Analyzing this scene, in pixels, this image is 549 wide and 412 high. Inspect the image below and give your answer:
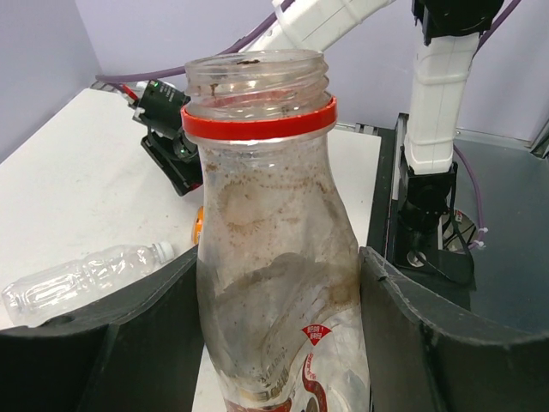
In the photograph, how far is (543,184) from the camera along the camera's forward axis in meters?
0.679

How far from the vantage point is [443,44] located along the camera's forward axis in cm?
35.9

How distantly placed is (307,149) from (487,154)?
0.779 metres

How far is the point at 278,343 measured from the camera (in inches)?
4.37

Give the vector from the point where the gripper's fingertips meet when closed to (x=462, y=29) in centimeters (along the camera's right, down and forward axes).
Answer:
(17.2, -18.5, 18.8)

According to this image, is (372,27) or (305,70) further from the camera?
(372,27)

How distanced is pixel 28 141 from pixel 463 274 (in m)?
0.852

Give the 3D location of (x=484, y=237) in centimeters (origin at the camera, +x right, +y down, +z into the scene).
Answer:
(35.3, 5.3, 59.7)

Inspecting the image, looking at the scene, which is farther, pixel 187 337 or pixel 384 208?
pixel 384 208

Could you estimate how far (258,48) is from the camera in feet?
1.267

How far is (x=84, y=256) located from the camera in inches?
23.29

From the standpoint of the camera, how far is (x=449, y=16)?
0.329 m

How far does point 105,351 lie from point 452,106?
1.462 ft

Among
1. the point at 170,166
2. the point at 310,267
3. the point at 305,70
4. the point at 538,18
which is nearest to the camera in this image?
the point at 305,70

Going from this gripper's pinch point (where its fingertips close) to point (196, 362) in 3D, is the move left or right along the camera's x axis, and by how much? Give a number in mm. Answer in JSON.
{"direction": "left", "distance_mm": 32}

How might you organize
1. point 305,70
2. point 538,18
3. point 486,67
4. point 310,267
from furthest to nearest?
point 486,67 > point 538,18 > point 310,267 > point 305,70

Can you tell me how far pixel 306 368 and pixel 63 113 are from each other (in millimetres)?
901

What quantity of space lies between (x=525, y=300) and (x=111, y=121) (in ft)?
2.767

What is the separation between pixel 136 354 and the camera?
8.2 centimetres

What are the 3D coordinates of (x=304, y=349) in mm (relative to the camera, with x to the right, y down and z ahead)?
(9, 45, 115)

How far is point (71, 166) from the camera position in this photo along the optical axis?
0.728 metres

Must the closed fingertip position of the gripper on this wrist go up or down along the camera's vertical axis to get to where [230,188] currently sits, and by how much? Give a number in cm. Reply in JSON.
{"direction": "up", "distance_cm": 2.3}

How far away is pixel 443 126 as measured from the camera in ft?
1.445

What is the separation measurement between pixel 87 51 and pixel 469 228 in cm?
91.8

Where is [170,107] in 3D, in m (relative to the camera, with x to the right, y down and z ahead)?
(-0.120, -0.114, 0.442)

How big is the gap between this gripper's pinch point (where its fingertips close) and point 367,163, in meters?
0.612
